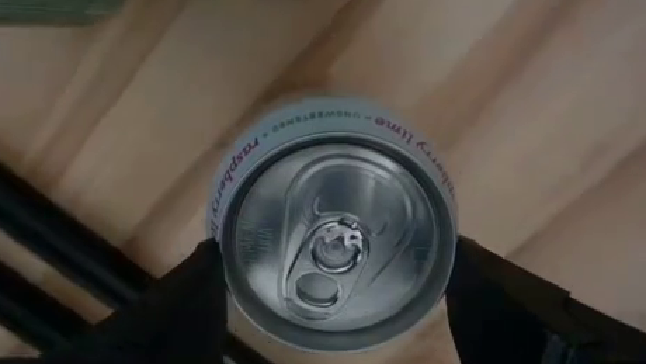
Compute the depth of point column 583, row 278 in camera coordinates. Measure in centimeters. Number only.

26.1

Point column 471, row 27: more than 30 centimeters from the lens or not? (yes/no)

no

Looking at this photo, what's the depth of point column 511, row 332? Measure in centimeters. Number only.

7.5

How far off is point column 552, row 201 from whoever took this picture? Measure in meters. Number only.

0.247

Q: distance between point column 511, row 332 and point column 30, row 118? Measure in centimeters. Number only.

24.9

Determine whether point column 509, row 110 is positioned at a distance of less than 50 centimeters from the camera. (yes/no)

yes

